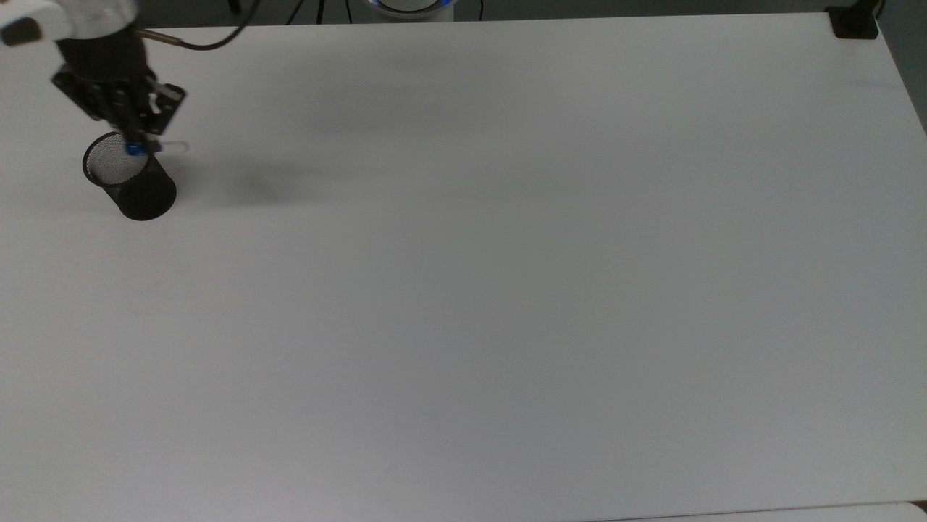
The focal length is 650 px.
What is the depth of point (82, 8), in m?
0.54
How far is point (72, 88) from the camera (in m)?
0.66
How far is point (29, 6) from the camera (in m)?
0.52
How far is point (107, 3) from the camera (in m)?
0.55
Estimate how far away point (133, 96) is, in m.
0.65
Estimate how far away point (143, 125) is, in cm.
68.2
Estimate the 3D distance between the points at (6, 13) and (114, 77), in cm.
9.8
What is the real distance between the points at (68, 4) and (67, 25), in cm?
2.0
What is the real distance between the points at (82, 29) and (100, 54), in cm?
3.3
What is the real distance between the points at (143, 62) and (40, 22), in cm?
9.7
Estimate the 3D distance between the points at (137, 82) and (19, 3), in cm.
12.0
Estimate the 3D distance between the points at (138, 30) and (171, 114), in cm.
8.7
